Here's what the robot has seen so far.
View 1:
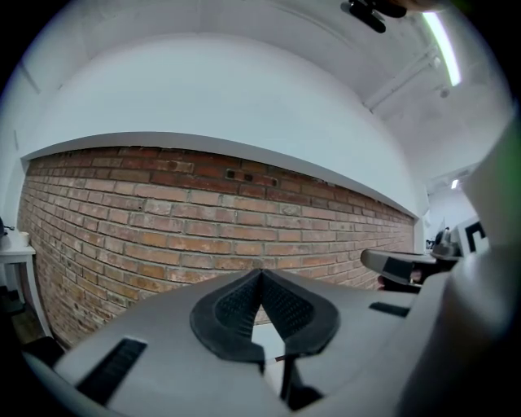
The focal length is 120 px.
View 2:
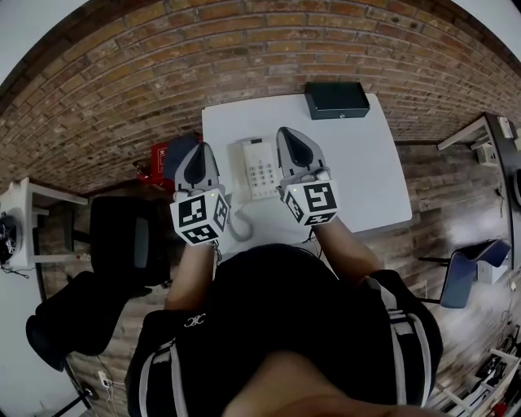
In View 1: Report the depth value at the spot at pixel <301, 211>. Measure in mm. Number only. 570
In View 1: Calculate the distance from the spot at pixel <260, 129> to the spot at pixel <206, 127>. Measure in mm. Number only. 193
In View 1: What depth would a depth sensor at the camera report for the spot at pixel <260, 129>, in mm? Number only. 407
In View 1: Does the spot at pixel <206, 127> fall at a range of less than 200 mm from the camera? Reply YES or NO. NO
